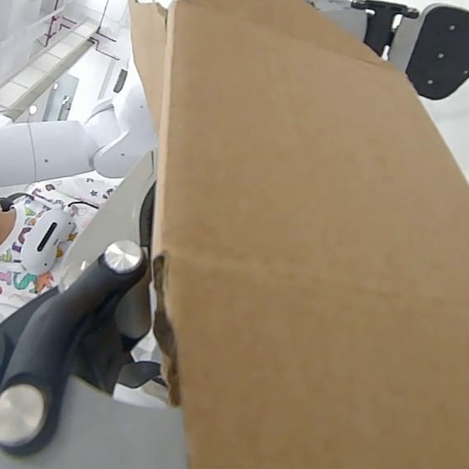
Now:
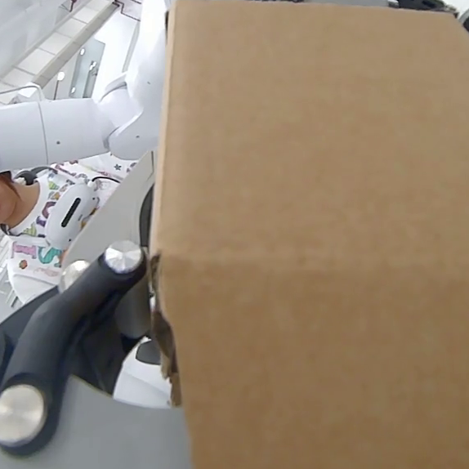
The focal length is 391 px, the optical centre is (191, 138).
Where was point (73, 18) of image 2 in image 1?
[47, 53]
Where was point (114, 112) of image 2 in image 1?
[99, 133]
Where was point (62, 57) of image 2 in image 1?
[35, 91]
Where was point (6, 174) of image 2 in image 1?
out of view
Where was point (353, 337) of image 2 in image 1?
moved
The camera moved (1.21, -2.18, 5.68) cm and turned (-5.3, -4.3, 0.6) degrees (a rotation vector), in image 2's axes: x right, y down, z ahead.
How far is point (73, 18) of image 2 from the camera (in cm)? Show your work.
Match in image 1: (47, 53)
Lens distortion: small
Without the rotation = (47, 53) rotated by (5.3, 4.3, -0.6) degrees = (75, 18)
Disparity in x = 75 - 73 = 2 px, too small to triangulate
Depth ~ 618.2 cm
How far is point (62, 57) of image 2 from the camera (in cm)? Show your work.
Match in image 1: (35, 91)
Lens distortion: small
Without the rotation = (35, 91) rotated by (5.3, 4.3, -0.6) degrees = (65, 57)
Disparity in x = 65 - 62 = 3 px, too small to triangulate
Depth ~ 596.0 cm
